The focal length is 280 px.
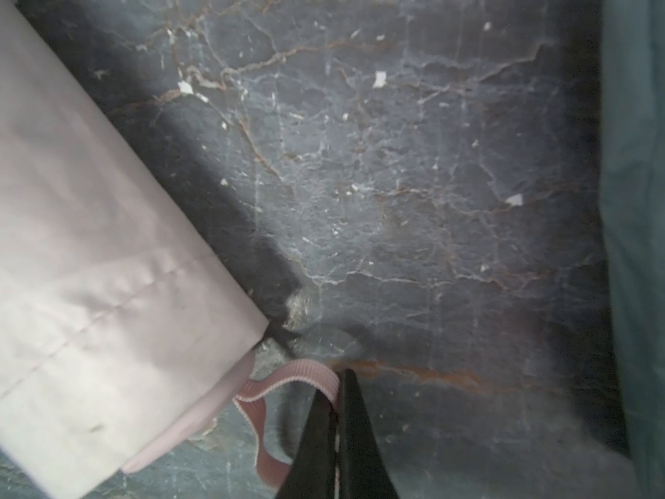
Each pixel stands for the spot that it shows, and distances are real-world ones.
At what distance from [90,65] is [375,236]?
0.377 ft

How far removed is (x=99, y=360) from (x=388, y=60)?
107 mm

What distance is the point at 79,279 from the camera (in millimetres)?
65

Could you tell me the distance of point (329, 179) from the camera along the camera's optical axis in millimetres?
91

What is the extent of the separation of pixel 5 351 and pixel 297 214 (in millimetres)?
77

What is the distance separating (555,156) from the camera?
81 millimetres

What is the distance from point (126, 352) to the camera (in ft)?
0.22

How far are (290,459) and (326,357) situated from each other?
0.04 meters

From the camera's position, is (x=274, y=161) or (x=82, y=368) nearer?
(x=82, y=368)

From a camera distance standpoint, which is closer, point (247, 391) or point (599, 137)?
point (599, 137)

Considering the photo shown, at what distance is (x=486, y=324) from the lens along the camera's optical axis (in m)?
0.09

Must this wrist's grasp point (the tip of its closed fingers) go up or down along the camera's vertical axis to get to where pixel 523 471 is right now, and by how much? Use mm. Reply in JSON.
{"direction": "down", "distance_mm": 22}

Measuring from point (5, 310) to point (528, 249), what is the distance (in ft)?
0.45

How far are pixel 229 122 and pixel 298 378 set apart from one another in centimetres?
8.3

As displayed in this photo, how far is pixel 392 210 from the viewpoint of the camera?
90 mm

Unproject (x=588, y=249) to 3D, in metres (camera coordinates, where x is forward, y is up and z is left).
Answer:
(0.083, 0.000, -0.077)

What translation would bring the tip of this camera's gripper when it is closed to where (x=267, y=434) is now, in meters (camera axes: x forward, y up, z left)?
(0.011, -0.017, 0.025)

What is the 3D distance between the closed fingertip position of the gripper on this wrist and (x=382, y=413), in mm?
18

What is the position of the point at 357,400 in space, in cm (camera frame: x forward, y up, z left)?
(8.6, -4.3, -0.8)

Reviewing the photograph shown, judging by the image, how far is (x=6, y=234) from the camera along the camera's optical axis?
6.2 cm

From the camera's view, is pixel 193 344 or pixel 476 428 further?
pixel 476 428

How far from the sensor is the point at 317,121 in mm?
89

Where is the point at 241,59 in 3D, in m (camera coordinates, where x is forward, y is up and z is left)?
(0.090, 0.058, 0.030)

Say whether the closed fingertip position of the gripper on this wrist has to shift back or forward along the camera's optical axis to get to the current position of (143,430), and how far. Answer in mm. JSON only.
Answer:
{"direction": "back", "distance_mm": 29}

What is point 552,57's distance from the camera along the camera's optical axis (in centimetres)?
7.8
